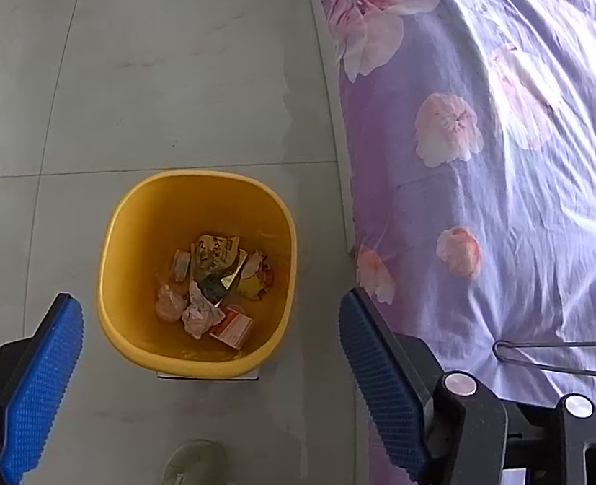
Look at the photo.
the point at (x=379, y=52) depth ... 47 centimetres.
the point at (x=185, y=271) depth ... 67 centimetres.
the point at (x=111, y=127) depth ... 91 centimetres.
